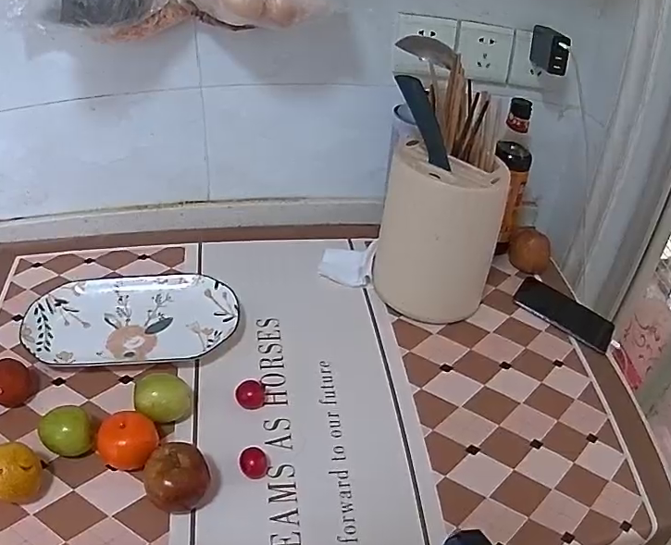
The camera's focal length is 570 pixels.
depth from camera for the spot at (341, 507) I'd say 53.0 cm.
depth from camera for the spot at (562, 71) I'd say 74.8 cm.
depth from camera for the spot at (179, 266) I'd say 80.4 cm.
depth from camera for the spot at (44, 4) I'd say 50.9 cm.
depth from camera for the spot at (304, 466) I'd say 56.2 cm.
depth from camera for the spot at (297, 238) I'd say 87.9 cm.
